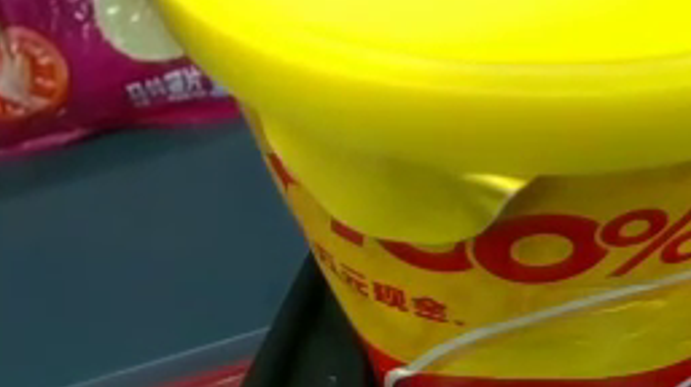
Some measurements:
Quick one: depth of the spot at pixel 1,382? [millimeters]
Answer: Approximately 357 mm
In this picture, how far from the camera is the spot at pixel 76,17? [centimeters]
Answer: Approximately 43.3 cm
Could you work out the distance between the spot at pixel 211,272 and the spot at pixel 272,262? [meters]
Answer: Approximately 0.027 m
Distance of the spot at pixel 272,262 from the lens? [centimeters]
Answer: Approximately 37.7 cm
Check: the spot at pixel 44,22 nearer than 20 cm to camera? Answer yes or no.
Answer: No
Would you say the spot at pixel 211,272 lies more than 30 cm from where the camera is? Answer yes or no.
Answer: Yes
